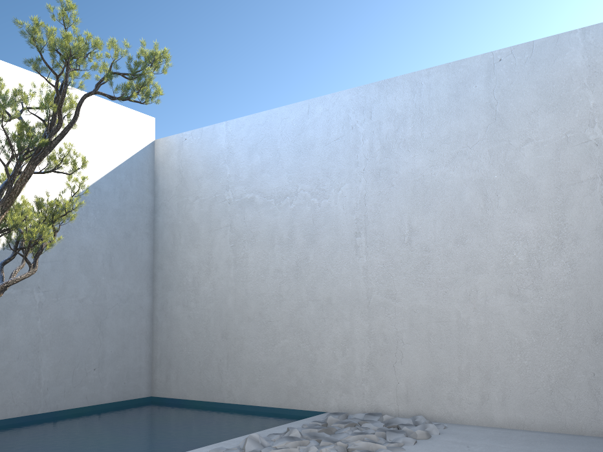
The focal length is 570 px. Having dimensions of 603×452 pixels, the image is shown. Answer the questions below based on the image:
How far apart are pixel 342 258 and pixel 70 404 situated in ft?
9.17

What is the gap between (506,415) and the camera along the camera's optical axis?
394cm

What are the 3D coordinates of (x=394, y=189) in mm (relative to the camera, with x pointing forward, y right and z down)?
(4653, 756, -297)

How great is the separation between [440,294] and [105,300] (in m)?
3.21

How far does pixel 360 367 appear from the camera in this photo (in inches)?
182

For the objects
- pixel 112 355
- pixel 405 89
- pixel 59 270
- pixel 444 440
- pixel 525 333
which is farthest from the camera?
pixel 112 355

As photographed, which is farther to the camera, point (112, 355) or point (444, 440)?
point (112, 355)

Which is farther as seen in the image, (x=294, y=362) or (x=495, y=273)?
(x=294, y=362)

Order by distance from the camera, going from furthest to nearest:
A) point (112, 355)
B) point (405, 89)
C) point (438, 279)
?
point (112, 355) > point (405, 89) > point (438, 279)

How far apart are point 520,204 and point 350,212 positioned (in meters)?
1.38

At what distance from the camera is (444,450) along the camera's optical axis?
10.8 feet

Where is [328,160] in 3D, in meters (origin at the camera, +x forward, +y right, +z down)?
(5.04, 0.23, -0.57)

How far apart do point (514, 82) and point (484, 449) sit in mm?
2584

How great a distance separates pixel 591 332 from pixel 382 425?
1.53 meters

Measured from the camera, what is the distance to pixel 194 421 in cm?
465

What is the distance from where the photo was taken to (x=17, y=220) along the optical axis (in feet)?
9.74

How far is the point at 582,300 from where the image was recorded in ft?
12.4

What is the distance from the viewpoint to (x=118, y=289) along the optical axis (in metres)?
5.69

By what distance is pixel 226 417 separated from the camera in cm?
482

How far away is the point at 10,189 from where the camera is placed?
298 centimetres

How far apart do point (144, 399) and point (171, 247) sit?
1.59m

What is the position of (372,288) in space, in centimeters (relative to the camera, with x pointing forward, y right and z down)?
(464, 58, 51)

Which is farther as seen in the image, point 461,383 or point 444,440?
point 461,383
